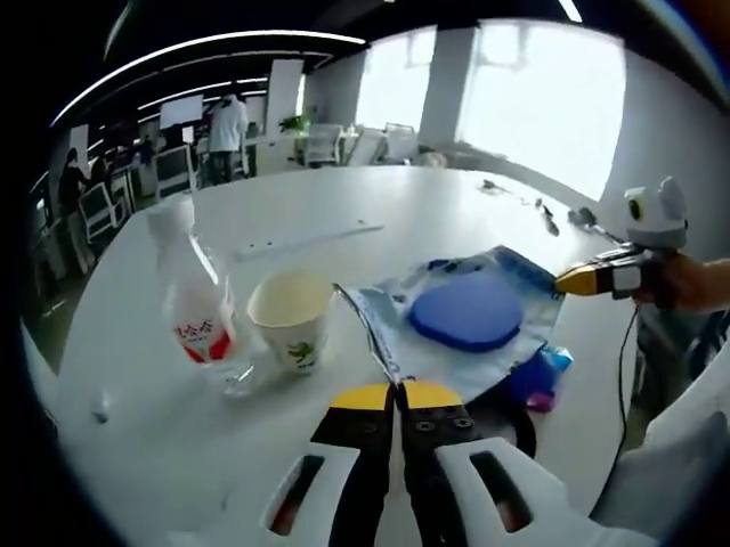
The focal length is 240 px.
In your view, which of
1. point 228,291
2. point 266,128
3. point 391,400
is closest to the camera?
point 391,400

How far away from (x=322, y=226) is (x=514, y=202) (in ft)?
2.822

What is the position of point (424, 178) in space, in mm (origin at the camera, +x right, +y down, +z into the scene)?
(156, -436, 961)

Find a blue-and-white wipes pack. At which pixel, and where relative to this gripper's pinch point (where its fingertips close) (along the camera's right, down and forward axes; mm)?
(468,310), offset (64, -28, 54)

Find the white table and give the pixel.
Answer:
[343, 205]

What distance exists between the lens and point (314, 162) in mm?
2776

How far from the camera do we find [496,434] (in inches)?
7.02

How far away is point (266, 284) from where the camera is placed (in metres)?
0.196

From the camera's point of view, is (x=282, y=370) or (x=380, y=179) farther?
(x=380, y=179)

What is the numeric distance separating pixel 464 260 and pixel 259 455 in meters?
0.270

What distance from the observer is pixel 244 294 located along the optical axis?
0.944 feet

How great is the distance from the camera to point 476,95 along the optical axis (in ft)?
6.453

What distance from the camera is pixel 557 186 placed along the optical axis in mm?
1649

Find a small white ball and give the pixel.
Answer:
(100,405)

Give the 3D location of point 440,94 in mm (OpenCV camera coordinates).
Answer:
(642, -2279, 2257)

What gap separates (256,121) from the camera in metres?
3.885

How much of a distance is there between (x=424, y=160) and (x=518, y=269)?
6.829 ft

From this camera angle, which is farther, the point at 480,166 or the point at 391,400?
the point at 480,166

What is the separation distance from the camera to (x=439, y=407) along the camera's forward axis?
0.085 metres

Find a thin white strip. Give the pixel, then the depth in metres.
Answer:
(302,239), 0.418 metres

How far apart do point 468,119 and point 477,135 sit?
241mm

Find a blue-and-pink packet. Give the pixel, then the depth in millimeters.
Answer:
(545, 367), 212 millimeters

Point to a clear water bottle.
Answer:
(196, 319)
